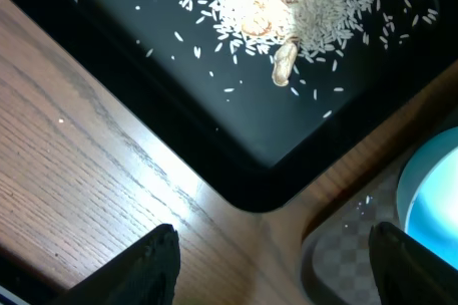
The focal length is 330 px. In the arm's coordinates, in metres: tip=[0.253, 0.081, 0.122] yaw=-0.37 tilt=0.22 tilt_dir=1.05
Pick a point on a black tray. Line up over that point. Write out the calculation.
Black tray: pixel (257, 140)
Where the gripper would land: (264, 128)
Error right in the image ≈ -0.005 m
Error up in the image ≈ -0.008 m
Image right, in the arm's axes = (cos(yaw), sin(yaw)) = (cos(-0.37), sin(-0.37)) = (0.932, -0.362)
Image up, in the arm's axes = (-sin(yaw), cos(yaw)) = (0.362, 0.932)
Move = error right × image right + error up × image up = -0.005 × (0.932, -0.362) + (-0.008) × (0.362, 0.932) = (-0.008, -0.006) m
New position = tip + move = (0.253, 0.081) + (-0.008, -0.006) = (0.245, 0.075) m
Distance to move = √((-0.008)² + (-0.006)²) = 0.010 m
Lined up already (within 0.02 m)? 0.010 < 0.02, so yes
